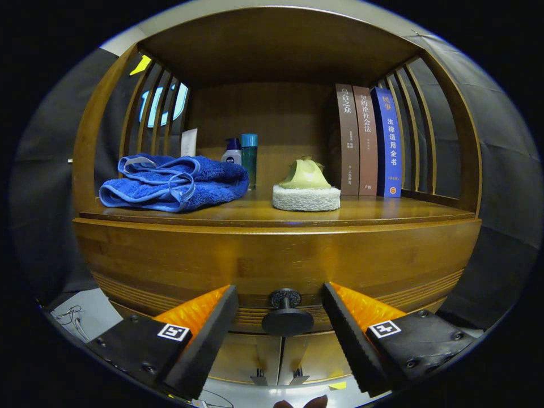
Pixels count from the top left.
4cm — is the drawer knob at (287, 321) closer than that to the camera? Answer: no
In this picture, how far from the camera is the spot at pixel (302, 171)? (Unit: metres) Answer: 0.190
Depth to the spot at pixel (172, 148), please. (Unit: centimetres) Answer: 39.2
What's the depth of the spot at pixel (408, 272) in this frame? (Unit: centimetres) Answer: 12.8
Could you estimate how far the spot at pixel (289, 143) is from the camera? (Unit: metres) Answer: 0.462
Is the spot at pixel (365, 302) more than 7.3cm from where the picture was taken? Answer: yes
